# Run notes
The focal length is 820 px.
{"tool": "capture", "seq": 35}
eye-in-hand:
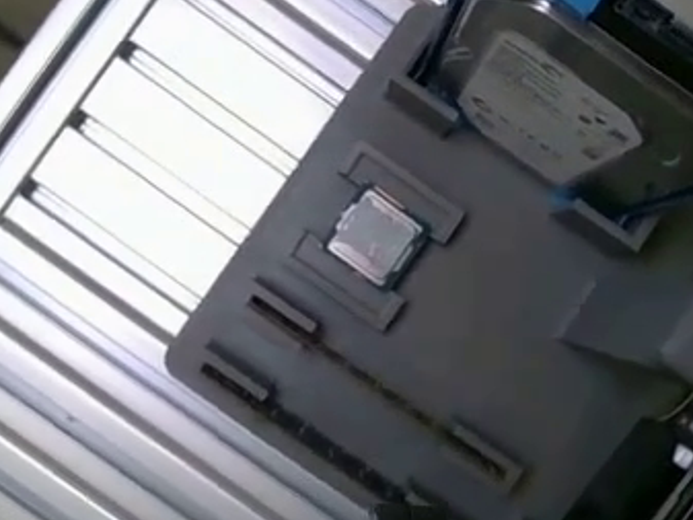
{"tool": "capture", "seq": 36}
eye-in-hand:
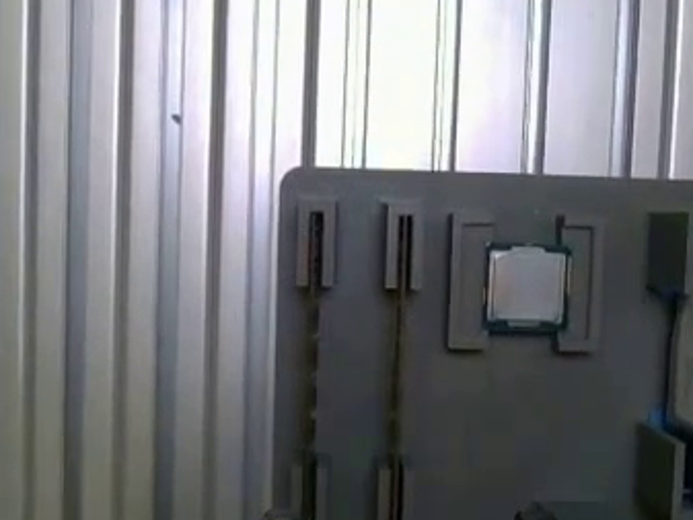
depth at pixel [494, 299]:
34 cm
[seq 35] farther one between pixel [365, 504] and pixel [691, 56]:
pixel [365, 504]
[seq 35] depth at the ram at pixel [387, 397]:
37 cm
